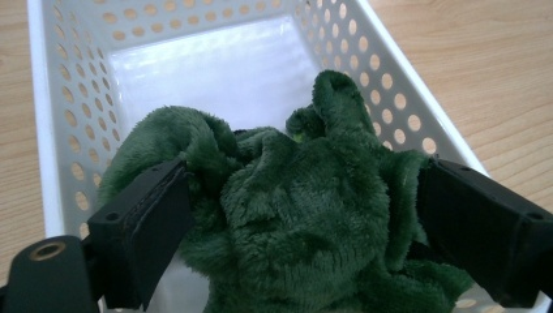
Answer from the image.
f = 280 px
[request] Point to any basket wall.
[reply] 78,98
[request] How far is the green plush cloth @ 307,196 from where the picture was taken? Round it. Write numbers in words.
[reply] Four inches
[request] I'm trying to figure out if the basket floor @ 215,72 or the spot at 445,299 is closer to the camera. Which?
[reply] The spot at 445,299
